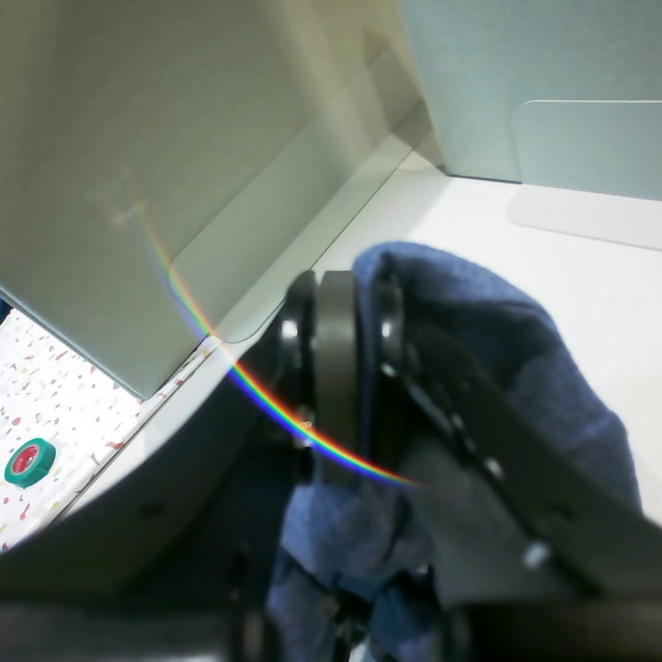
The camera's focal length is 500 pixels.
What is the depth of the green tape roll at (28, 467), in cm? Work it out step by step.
Actual span ≈ 5.6 cm
Edges: (11, 482), (50, 444)
Apparent span = √((50 - 11)² + (482 - 444)²) = 54 px
Distance = focal length · actual span / apparent span = 500 · 5.6 / 54 = 51.9 cm
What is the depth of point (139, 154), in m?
0.44
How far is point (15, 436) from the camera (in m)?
0.57
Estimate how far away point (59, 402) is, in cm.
58.4
